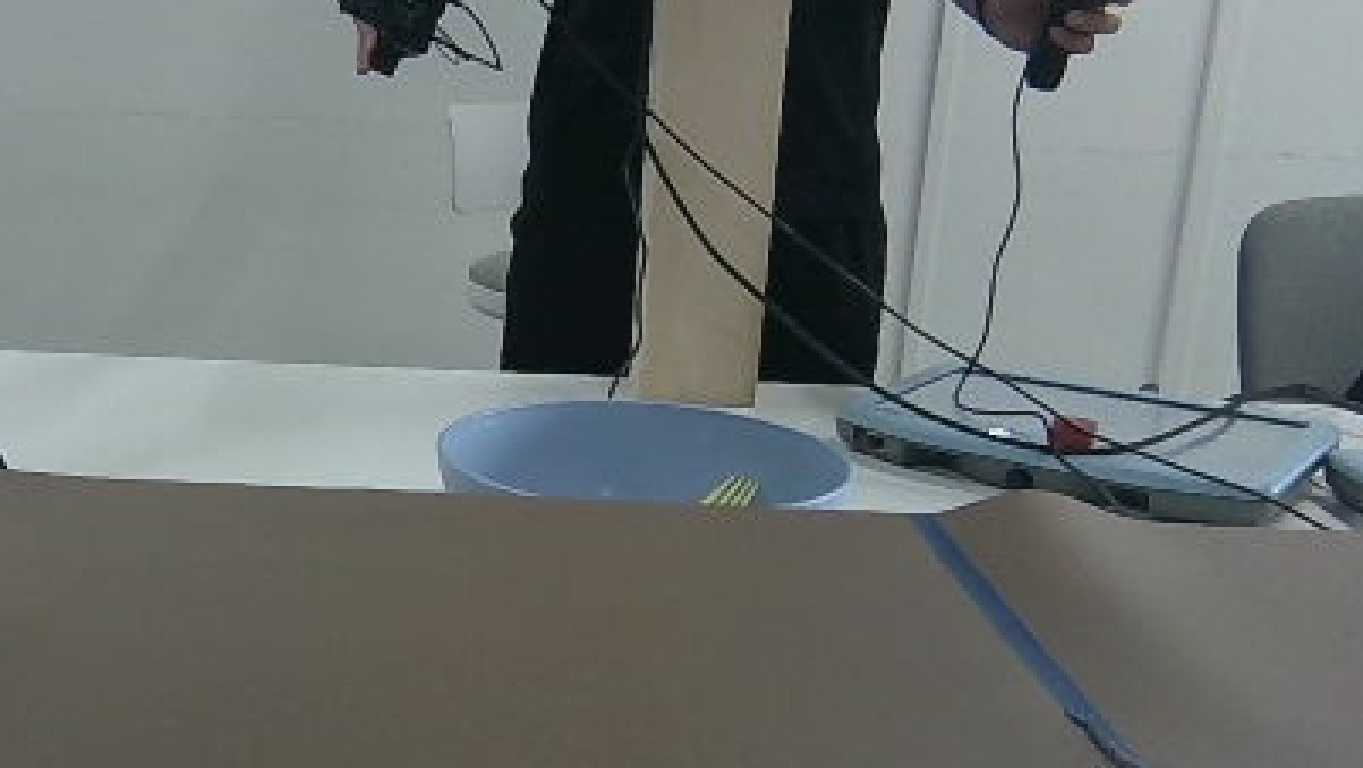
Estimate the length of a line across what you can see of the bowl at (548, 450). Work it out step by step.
True size ≈ 19.6 cm
Edge pixels: (439, 443), (847, 460)
Apparent size = √((847 - 439)² + (460 - 443)²) = 408 px
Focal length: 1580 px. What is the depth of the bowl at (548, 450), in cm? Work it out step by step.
Distance = focal length · true size / apparent size = 1580 · 19.6 / 408 = 75.9 cm
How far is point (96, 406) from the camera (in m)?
1.173
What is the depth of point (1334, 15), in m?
2.425
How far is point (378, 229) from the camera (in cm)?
249.7
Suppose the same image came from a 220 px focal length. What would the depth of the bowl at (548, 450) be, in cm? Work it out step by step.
Distance = focal length · true size / apparent size = 220 · 19.6 / 408 = 10.6 cm
